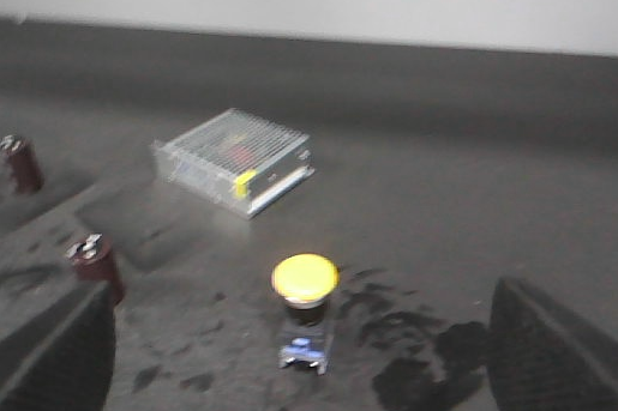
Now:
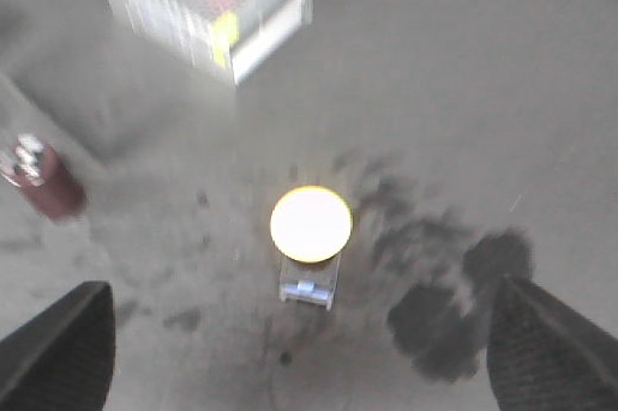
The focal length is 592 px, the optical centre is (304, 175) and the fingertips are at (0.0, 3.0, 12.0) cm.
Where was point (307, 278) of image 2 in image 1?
[303, 334]
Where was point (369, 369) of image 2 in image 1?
out of view
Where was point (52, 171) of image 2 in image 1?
[105, 254]
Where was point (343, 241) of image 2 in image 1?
[331, 286]
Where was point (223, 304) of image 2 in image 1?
[232, 371]
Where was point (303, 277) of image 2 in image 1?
[299, 333]
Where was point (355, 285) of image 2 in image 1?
[345, 358]
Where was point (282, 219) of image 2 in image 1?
[283, 274]
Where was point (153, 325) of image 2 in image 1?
[171, 385]
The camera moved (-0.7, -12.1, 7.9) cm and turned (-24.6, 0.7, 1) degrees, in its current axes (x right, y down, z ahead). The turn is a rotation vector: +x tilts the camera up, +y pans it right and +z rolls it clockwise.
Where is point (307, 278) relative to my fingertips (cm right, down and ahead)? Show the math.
Same point in image 1: (303, 334)
Lens distortion: small
With the camera's turn undone = (303, 334) rotated by (24.6, -0.7, -1) degrees = (296, 75)
Disparity in y = 75 - 278 = -203 px
Pixels from centre = 75 - 175 = -100 px
Depth = (focal length * move down - pixels from centre * move ahead) / disparity = (592 * (-12.1) - (-100) * 7.9) / (-203) = (-7163.2 - (-790)) / (-203) = -6373.2 / (-203) = 31.4 cm
Right of the camera = (x - centre x) * depth / focal length = (307 - 304) * 31.4 / 592 = 0.2 cm
Down from the camera = (y - centre y) * depth / focal length = (278 - 175) * 31.4 / 592 = 5.5 cm
Offset = (right, down, depth) - fingertips = (0.2, 5.5, 31.4) - (0.0, 3.0, 12.0) = (0.2, 2.5, 19.4) cm
Would closing now pinch that exact spot? no
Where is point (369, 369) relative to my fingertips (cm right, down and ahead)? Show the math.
Same point in image 1: out of view, so can't triangulate
Estimated depth ~ 32.3 cm
Right of the camera = (x - centre x) * depth / focal length = (369 - 304) * 32.3 / 592 = 3.5 cm
Down from the camera = (y - centre y) * depth / focal length = (369 - 175) * 32.3 / 592 = 10.6 cm
Offset = (right, down, depth) - fingertips = (3.5, 10.6, 32.3) - (0.0, 3.0, 12.0) = (3.5, 7.6, 20.3) cm
Would closing now pinch that exact spot? no
